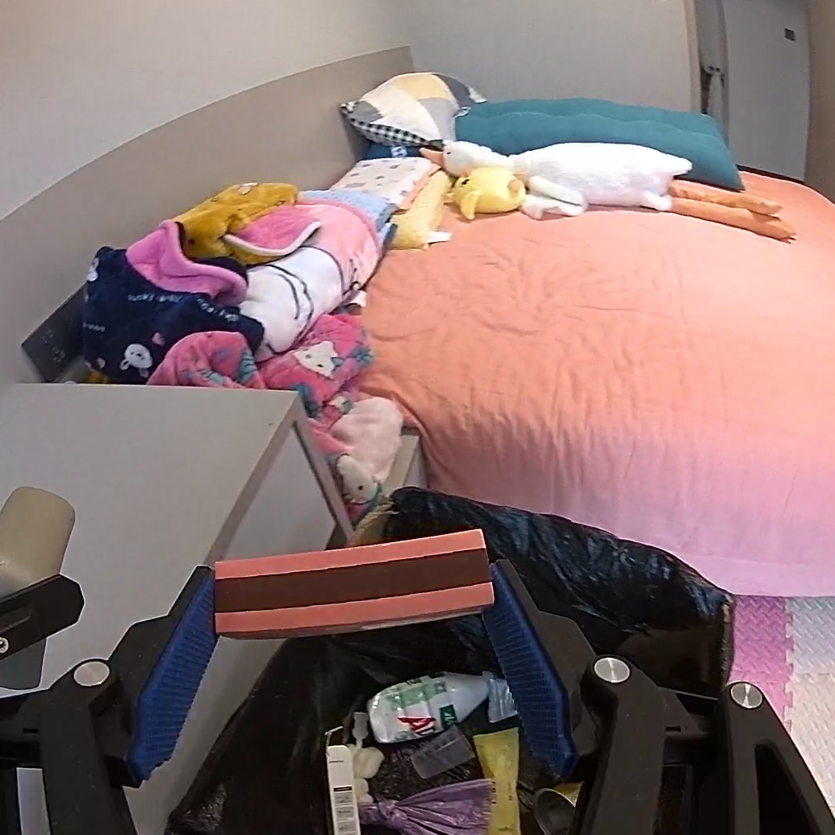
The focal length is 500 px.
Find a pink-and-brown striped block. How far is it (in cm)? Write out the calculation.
Pixel: (439, 577)
Edge pixels: (347, 548), (357, 629)
Size in pixels = √((357 − 347)² + (629 − 548)²) = 82 px
True size ≈ 1.9 cm
Depth = focal length × true size / size in pixels = 500 × 1.9 / 82 = 11.6 cm
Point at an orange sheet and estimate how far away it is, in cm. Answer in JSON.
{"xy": [753, 406], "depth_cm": 61.7}
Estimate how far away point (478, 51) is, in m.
1.89
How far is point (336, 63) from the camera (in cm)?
133.3
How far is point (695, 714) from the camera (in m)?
0.06
